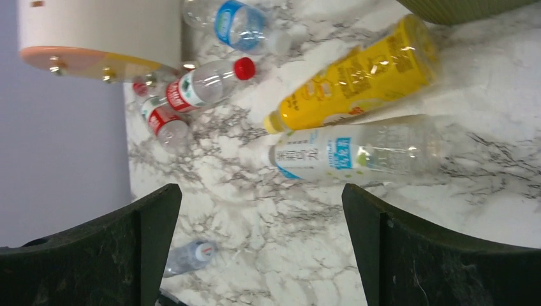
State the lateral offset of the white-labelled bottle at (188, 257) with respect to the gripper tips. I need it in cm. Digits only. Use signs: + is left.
15.0

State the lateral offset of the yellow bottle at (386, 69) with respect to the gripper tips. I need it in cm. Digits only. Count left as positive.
-10.8

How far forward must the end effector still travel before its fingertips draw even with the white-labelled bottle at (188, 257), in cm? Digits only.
10.2

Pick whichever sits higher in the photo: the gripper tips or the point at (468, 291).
the gripper tips

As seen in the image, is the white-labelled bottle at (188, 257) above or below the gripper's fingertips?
below

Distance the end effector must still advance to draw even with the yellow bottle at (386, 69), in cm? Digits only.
12.9

